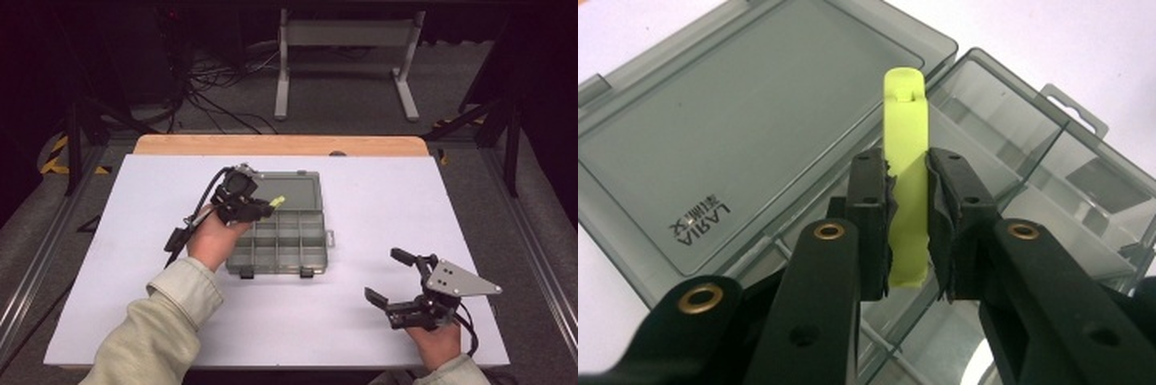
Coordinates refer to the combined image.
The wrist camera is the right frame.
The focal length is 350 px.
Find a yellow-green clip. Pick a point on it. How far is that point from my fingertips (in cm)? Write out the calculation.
Where the fingertips would meet: pixel (897, 177), depth ~ 10.8 cm
Yellow-green clip: pixel (906, 172), depth ~ 9.7 cm
Ahead = object depth - fingertip depth = 9.7 - 10.8 = -1.1 cm
Right of the fingertips ~ 0.2 cm
Down from the fingertips ~ -0.1 cm
Straight-line distance = sqrt(ahead**2 + right**2 + down**2) = sqrt((-1.1)**2 + 0.2**2 + (-0.1)**2) = 1.1 cm
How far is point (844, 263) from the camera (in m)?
0.07
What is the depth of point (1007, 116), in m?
0.20
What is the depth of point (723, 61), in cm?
21.2
